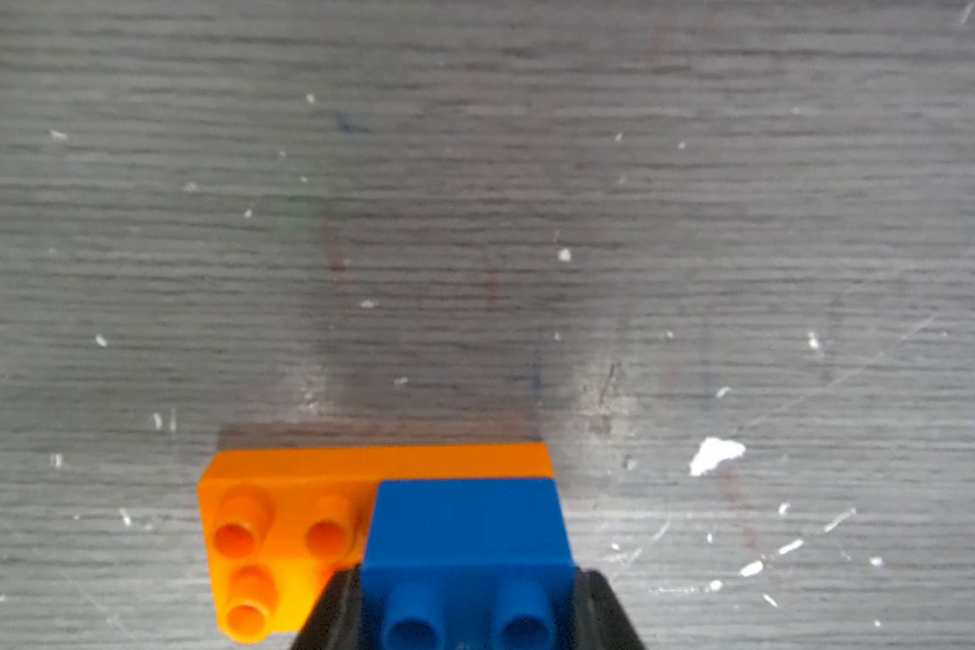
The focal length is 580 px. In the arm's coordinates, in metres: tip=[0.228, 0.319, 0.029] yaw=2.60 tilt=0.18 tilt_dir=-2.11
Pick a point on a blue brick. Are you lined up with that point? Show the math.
Blue brick: at (466, 568)
Going straight down, the gripper lands at: (490, 598)
Gap right in the picture ≈ -0.004 m
Gap up in the picture ≈ 0.010 m
Picture right, in the arm's axes = (cos(yaw), sin(yaw)) = (cos(2.60), sin(2.60)) = (-0.857, 0.516)
Picture up, in the arm's axes = (-sin(yaw), cos(yaw)) = (-0.516, -0.857)
Move = gap right × picture right + gap up × picture up = -0.004 × (-0.857, 0.516) + 0.010 × (-0.516, -0.857) = (-0.002, -0.011) m
Target = tip + move = (0.228, 0.319) + (-0.002, -0.011) = (0.226, 0.308) m
Length of the move = √((-0.002)² + (-0.011)²) = 0.011 m
Lined up (within 0.02 m)? 0.011 < 0.02, so yes
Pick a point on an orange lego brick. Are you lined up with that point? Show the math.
Orange lego brick: at (286, 503)
Going straight down, the gripper lands at: (490, 598)
Gap right in the picture ≈ -0.037 m
Gap up in the picture ≈ 0.008 m
Picture right, in the arm's axes = (cos(yaw), sin(yaw)) = (cos(2.60), sin(2.60)) = (-0.857, 0.516)
Picture up, in the arm's axes = (-sin(yaw), cos(yaw)) = (-0.516, -0.857)
Move = gap right × picture right + gap up × picture up = -0.037 × (-0.857, 0.516) + 0.008 × (-0.516, -0.857) = (0.028, -0.026) m
Target = tip + move = (0.228, 0.319) + (0.028, -0.026) = (0.256, 0.293) m
Length of the move = √(0.028² + (-0.026)²) = 0.038 m
Lined up (within 0.02 m)? 0.038 ≥ 0.02, so no
